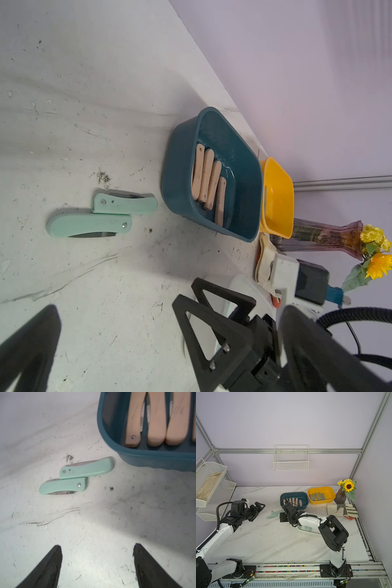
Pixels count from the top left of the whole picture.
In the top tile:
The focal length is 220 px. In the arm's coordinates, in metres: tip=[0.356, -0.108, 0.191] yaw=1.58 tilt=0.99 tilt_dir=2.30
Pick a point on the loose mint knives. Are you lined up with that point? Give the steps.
Loose mint knives: at (88, 223)
Where the gripper would land, going straight down: (36, 265)
Gap right in the picture ≈ 0.045 m
Gap up in the picture ≈ 0.036 m
Picture right, in the arm's axes = (cos(yaw), sin(yaw)) = (cos(1.58), sin(1.58)) = (-0.009, 1.000)
Picture up, in the arm's axes = (-sin(yaw), cos(yaw)) = (-1.000, -0.009)
Move = gap right * picture right + gap up * picture up = 0.045 * (-0.009, 1.000) + 0.036 * (-1.000, -0.009) = (-0.036, 0.045) m
Target = tip + move = (0.356, -0.108) + (-0.036, 0.045) = (0.320, -0.063) m
Length of the move = sqrt((-0.036)^2 + 0.045^2) = 0.058 m
Lined up (within 0.02 m)? 0.058 >= 0.02, so no
